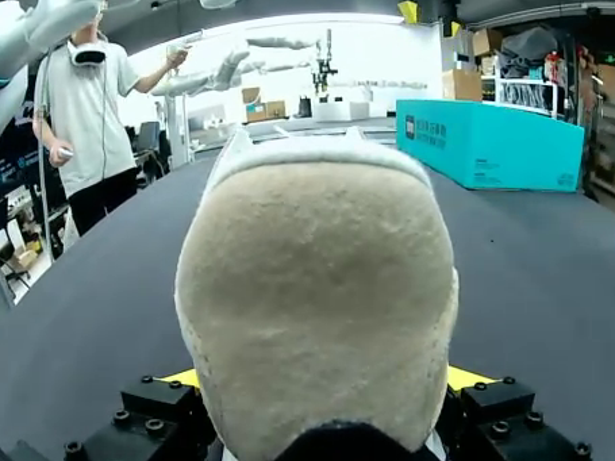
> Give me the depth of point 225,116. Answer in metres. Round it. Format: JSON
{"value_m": 4.3}
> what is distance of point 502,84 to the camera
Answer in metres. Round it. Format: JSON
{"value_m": 2.8}
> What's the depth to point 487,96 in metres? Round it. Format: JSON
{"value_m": 3.4}
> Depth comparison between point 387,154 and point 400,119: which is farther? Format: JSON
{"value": "point 400,119"}
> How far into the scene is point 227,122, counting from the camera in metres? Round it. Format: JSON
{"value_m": 4.3}
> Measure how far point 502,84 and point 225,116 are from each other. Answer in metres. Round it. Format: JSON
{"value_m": 4.2}
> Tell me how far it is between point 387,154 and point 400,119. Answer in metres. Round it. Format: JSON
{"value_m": 0.7}
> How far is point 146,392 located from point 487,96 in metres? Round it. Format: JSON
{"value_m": 4.9}
